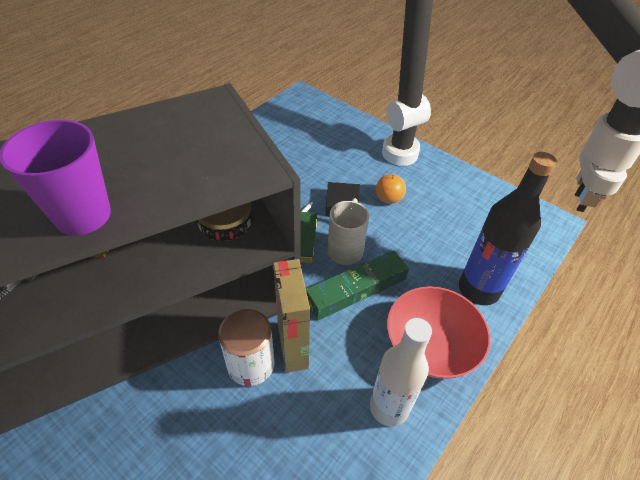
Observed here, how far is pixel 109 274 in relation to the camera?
0.67 m

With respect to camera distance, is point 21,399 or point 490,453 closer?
point 21,399

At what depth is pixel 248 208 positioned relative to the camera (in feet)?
2.33

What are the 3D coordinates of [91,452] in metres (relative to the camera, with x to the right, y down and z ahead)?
(-0.318, 0.296, 0.659)

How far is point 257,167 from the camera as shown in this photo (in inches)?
24.06

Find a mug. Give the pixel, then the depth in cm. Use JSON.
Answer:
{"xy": [347, 239], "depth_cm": 82.7}

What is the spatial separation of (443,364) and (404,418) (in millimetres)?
120

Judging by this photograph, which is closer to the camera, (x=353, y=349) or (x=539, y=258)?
(x=353, y=349)

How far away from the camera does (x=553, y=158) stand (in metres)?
0.63

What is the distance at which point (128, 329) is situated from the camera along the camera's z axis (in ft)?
2.54

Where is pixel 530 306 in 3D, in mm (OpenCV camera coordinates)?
(371, 117, 836)

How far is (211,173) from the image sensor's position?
60.1 centimetres

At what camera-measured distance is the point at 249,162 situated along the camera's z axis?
24.29 inches

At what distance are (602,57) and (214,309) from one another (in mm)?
3437

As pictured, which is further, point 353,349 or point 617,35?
point 353,349

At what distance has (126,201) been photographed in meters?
0.56

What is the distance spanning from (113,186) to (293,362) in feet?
1.17

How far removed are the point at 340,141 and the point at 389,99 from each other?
5.951 ft
